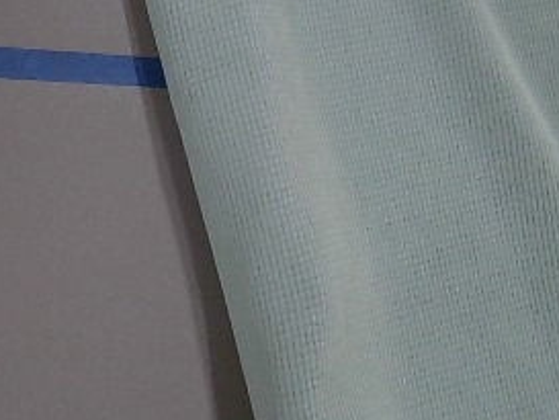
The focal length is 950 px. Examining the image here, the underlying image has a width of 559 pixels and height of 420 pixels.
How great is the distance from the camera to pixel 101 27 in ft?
0.976

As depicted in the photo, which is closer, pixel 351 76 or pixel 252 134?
pixel 252 134

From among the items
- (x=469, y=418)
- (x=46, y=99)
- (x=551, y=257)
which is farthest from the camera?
(x=551, y=257)

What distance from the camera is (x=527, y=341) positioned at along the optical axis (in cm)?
32.7

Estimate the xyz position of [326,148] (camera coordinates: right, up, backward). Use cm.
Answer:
(1.5, 2.0, -31.5)

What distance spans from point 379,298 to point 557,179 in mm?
80

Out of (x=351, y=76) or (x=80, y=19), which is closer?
(x=80, y=19)

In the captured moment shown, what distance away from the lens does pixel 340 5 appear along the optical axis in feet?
1.083

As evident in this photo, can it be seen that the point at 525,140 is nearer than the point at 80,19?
No

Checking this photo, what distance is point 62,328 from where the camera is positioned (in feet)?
0.904

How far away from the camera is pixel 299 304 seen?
0.296 m

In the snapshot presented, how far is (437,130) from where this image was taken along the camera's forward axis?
335 mm

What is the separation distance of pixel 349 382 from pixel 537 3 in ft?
0.519

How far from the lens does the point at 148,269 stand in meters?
0.288

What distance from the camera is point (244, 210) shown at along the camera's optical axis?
29.7 cm

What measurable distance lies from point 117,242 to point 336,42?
0.103 m

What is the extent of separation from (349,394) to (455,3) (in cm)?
14.3

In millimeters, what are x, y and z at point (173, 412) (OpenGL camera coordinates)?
(-32, -61, -282)

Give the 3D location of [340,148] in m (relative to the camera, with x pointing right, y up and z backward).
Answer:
(0.020, 0.020, -0.318)

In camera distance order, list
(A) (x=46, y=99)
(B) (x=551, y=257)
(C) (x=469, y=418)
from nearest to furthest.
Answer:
(A) (x=46, y=99), (C) (x=469, y=418), (B) (x=551, y=257)

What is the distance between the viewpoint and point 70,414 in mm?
272

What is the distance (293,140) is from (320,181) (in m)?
0.016

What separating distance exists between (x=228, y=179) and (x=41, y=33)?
73 millimetres
